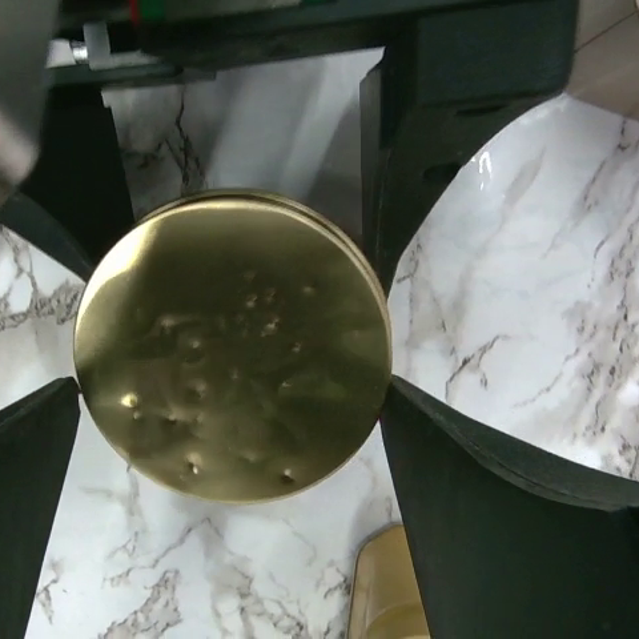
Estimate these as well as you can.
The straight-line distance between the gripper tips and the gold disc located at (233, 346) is 0.023 m.
